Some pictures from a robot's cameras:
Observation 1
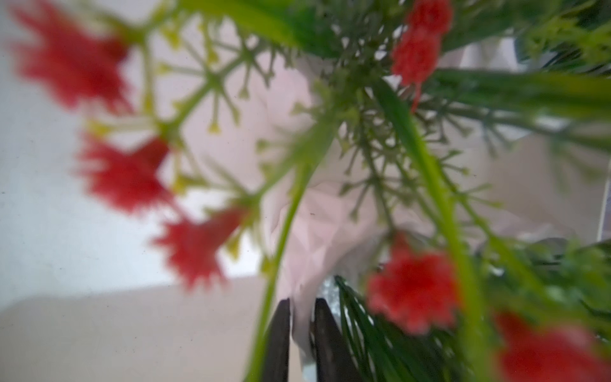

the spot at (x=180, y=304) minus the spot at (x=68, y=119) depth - 2.6 cm
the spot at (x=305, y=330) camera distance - 8.2 cm
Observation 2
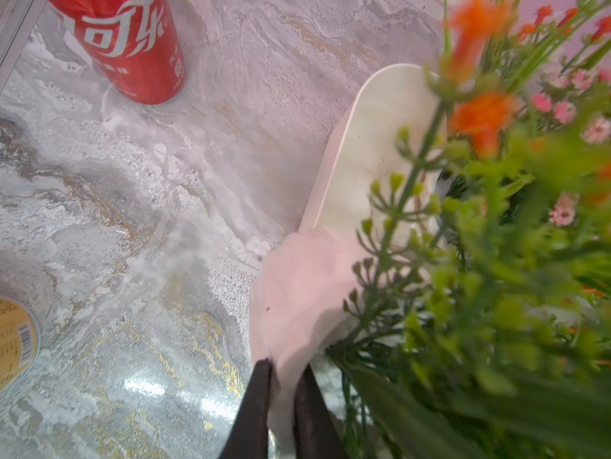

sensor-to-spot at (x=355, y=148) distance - 27.3 cm
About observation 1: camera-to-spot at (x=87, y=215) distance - 13.0 cm
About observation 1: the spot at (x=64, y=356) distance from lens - 13.5 cm
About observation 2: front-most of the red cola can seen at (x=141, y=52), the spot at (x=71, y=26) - The spot at (x=71, y=26)
